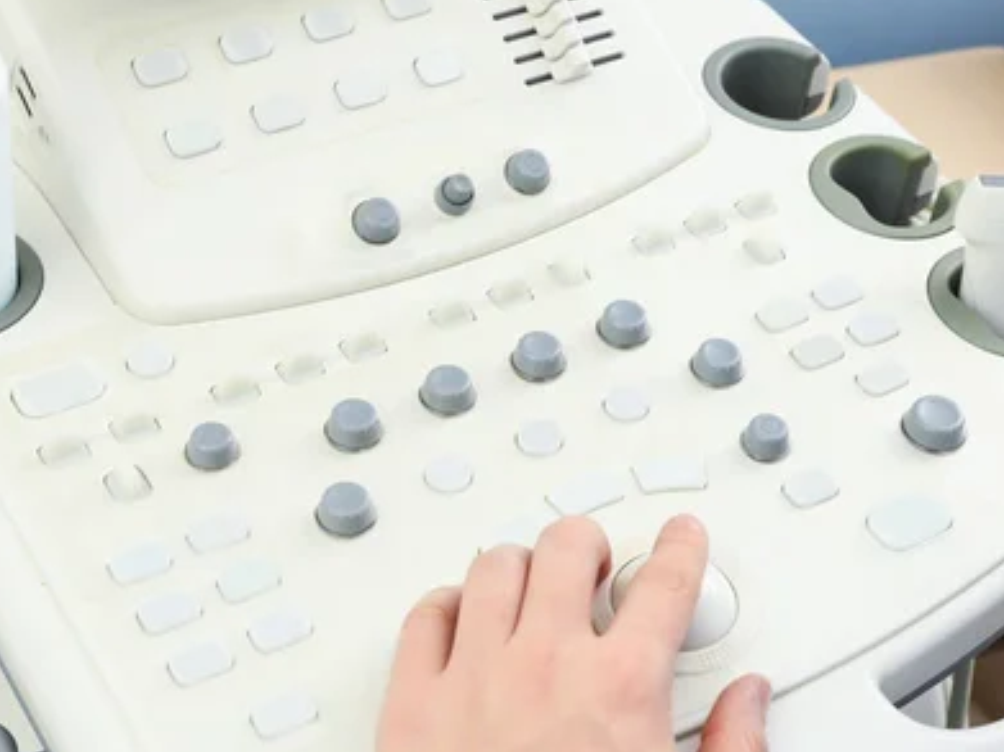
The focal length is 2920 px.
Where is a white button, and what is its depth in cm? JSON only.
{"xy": [57, 391], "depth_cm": 124.4}
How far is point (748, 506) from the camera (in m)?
1.223
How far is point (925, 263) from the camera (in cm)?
135.0
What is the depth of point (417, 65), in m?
1.348
